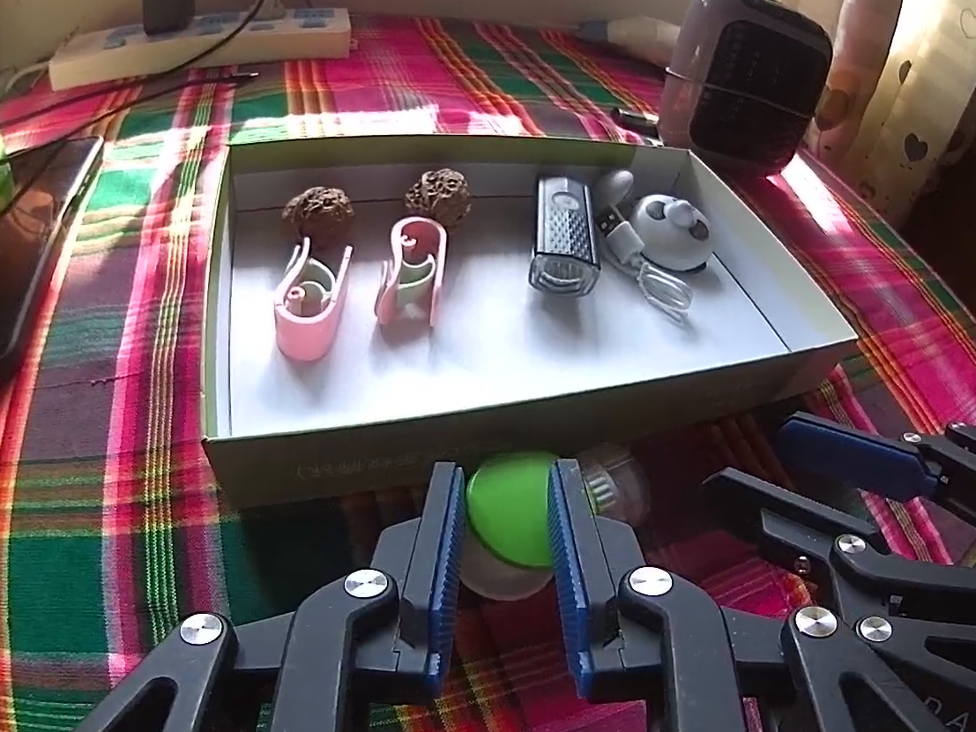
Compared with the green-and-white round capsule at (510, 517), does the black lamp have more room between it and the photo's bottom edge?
yes
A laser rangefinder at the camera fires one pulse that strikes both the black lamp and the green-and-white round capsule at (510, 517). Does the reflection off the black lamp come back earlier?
no
